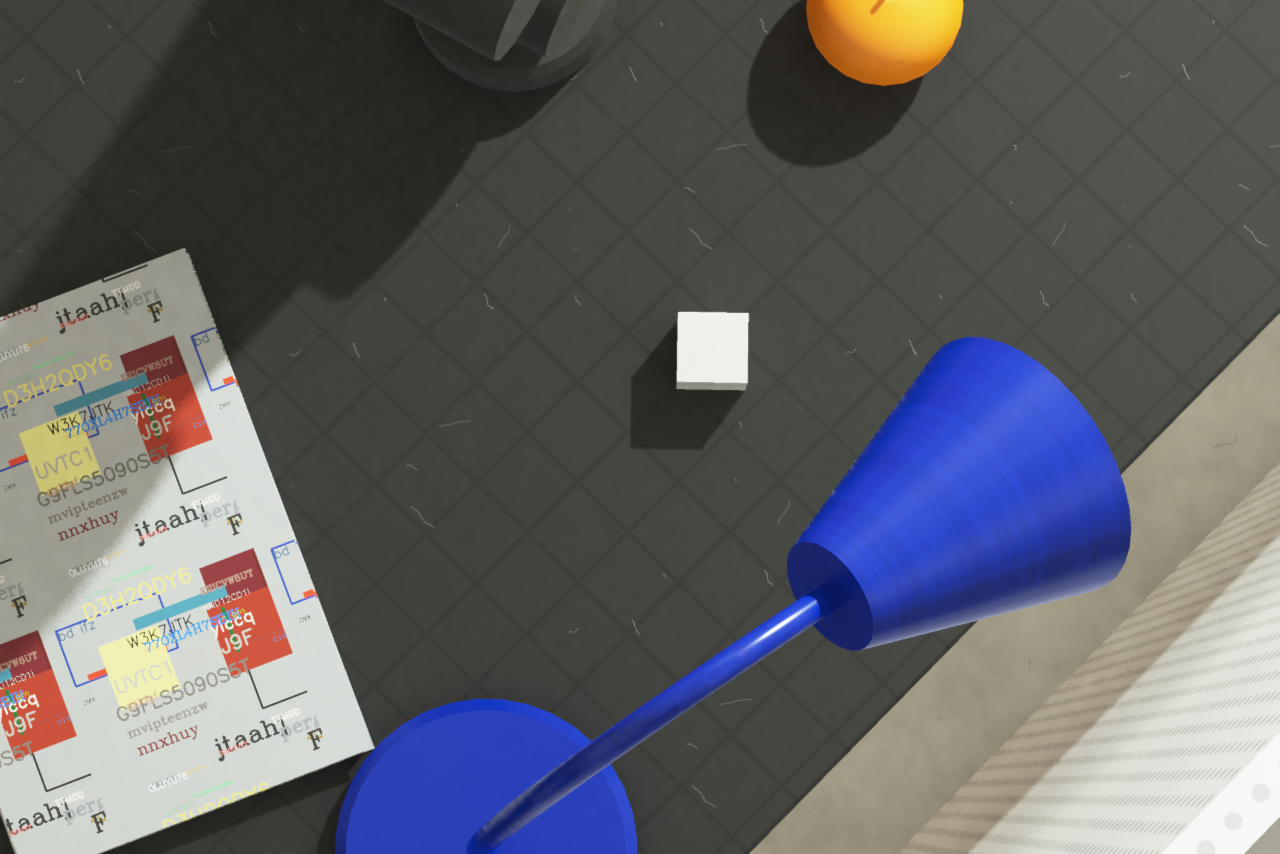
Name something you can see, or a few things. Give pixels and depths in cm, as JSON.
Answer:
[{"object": "block", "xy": [712, 351], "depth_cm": 164.4}]

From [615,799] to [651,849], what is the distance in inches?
1.27

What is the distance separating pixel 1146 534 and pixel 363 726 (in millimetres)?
908

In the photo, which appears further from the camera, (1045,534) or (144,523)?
(144,523)

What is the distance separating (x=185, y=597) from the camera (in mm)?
1650

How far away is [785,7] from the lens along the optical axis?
1.690 metres

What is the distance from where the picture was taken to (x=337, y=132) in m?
1.684

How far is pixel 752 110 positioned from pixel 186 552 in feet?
1.039

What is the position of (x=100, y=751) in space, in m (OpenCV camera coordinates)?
(-0.234, 0.140, 1.644)

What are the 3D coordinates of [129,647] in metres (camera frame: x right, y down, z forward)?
(-0.222, 0.096, 1.648)

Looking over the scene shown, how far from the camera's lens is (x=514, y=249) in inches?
66.11

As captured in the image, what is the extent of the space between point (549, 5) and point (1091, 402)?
1.010ft

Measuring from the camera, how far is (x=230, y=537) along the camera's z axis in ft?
5.422

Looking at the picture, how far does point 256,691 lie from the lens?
1.646 m

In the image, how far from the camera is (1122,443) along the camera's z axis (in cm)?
167.1

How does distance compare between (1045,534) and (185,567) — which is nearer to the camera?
(1045,534)

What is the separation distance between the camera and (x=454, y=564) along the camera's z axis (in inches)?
65.58
